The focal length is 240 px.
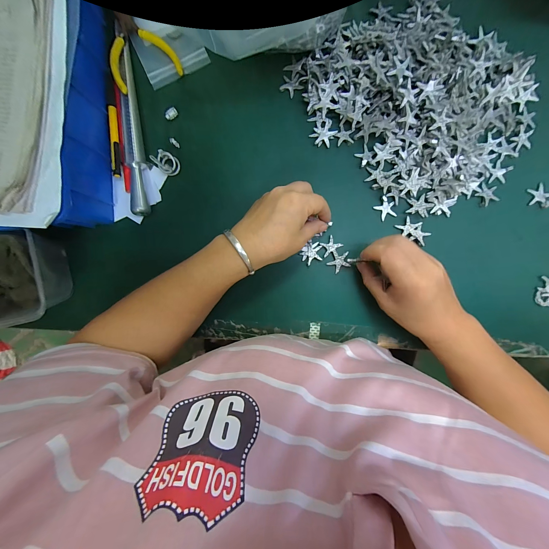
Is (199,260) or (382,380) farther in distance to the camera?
(199,260)

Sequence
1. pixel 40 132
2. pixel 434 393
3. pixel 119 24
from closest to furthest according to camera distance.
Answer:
pixel 434 393, pixel 40 132, pixel 119 24

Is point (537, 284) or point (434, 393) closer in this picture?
point (434, 393)

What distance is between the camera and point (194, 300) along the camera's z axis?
0.751 feet

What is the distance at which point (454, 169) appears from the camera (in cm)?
28.3

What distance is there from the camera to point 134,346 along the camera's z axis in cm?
21.4

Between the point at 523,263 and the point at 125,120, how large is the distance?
20.53 inches

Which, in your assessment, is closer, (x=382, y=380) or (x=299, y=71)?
(x=382, y=380)

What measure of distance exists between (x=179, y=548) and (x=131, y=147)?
34.9 centimetres

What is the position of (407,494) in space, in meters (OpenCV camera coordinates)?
(0.071, 0.118, 0.126)

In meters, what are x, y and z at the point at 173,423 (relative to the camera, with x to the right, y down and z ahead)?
(-0.060, 0.089, 0.140)

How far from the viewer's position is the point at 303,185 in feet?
0.840

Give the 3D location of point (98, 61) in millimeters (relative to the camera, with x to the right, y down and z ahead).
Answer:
(-211, -255, 281)

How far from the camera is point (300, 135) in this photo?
0.979 ft

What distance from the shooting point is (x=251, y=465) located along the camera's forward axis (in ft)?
0.414

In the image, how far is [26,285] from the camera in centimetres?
26.9

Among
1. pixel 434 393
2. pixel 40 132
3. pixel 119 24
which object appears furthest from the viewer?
pixel 119 24

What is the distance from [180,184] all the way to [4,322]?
0.255m

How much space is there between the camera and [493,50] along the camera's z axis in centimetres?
28.2

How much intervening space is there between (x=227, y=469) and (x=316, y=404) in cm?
8.0

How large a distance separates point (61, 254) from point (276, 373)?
1.045ft

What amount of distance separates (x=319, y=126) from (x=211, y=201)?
165mm

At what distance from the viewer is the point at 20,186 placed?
0.207 meters
